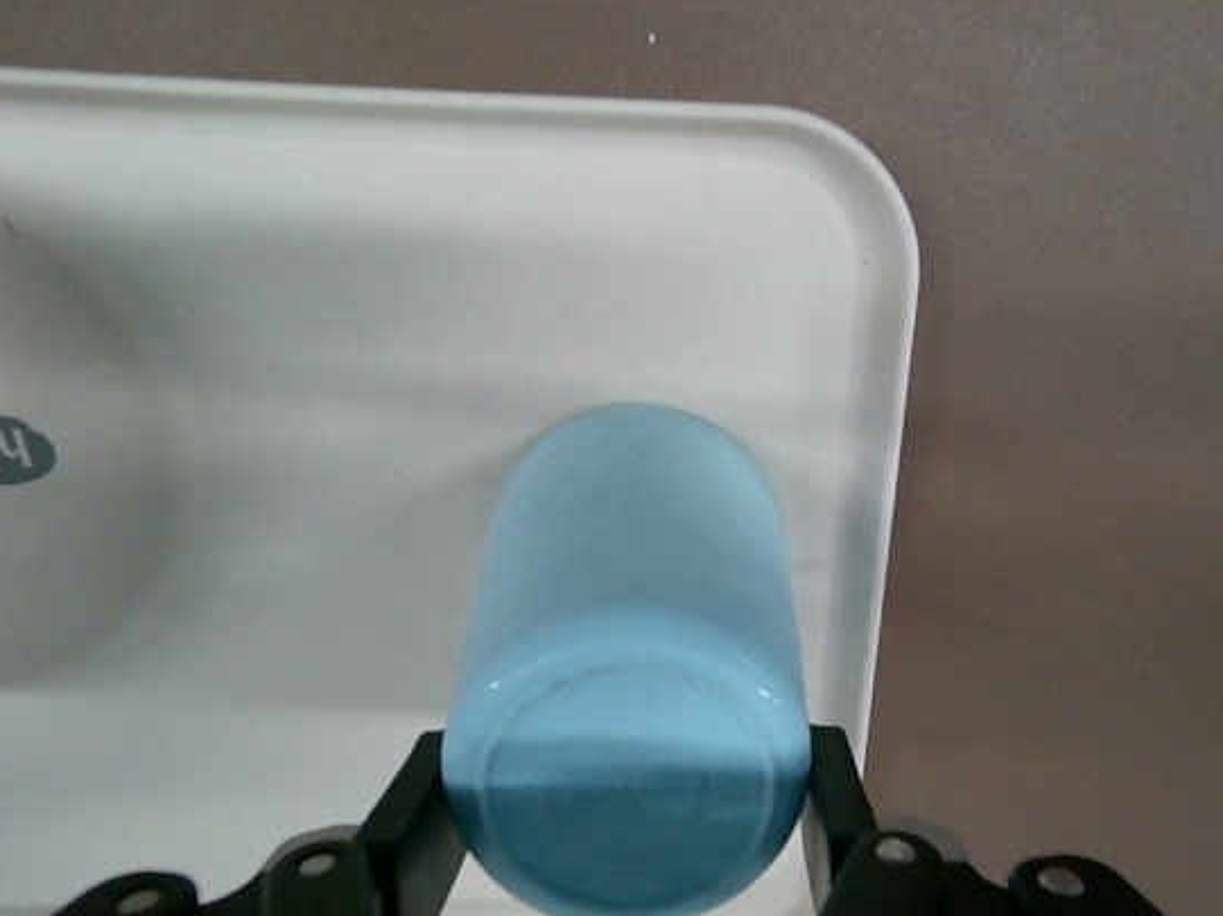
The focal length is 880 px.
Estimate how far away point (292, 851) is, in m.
0.12
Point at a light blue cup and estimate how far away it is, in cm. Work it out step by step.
Pixel: (625, 754)
Endpoints: (462, 666), (799, 666)
Size in pixels = 799 - 462 = 337 px
Actual size ~ 5.4 cm
Distance from the camera = focal length * actual size / size in pixels = 880 * 5.4 / 337 = 14.1 cm
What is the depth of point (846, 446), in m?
0.20
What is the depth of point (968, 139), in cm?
18.8
